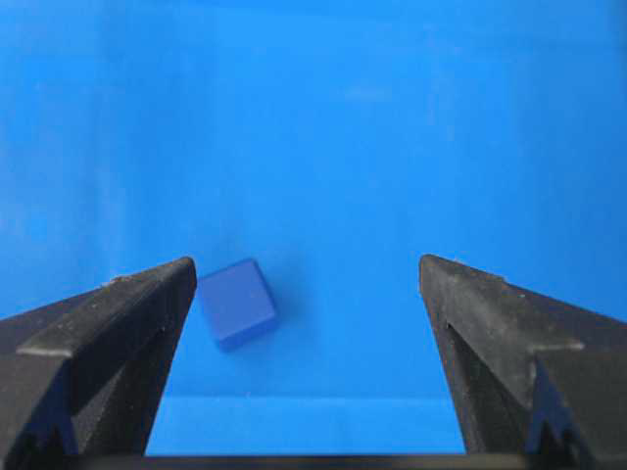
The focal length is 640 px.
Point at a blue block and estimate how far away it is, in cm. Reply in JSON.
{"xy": [238, 305], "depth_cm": 37.0}
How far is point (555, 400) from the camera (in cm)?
8.6
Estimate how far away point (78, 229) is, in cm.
41.3
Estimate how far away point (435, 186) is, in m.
0.448
